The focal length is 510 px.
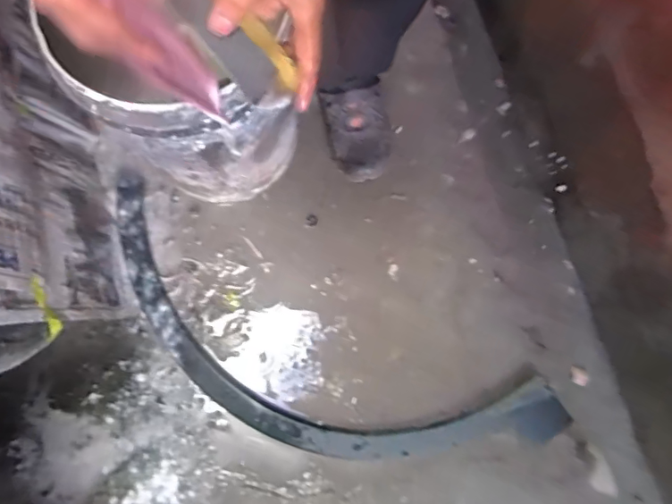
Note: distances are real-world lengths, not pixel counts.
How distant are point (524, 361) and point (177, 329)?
0.580 m

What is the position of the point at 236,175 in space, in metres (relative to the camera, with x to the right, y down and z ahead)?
(-0.157, -0.120, 0.797)

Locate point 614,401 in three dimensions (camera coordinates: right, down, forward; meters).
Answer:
(0.624, 0.335, 1.133)

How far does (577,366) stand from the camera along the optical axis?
1.165 m

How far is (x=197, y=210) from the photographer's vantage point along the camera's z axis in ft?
2.963

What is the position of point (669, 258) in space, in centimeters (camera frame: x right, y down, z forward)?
(63.3, 1.3, 95.9)

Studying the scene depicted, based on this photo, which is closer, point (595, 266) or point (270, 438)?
point (270, 438)

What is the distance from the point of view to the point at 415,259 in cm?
89.4

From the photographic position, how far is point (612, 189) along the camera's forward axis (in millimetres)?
903

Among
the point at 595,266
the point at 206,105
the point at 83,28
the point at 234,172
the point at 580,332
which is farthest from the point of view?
the point at 580,332

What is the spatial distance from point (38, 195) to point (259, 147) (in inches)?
11.83

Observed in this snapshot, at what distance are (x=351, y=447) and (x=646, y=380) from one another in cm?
68.9

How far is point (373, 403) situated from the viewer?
32.58 inches

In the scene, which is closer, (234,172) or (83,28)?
(83,28)

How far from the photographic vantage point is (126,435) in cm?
81.4

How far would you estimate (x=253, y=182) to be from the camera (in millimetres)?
853

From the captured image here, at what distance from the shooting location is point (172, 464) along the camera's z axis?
0.801 metres

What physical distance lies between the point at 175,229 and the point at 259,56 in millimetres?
548

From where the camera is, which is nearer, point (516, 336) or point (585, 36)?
point (516, 336)

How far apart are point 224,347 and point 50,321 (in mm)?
277

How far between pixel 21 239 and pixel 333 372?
1.611 feet

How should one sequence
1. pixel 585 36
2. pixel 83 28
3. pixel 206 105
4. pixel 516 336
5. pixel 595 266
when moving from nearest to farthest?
pixel 83 28 → pixel 206 105 → pixel 516 336 → pixel 585 36 → pixel 595 266

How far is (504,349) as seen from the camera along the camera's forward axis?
851 mm
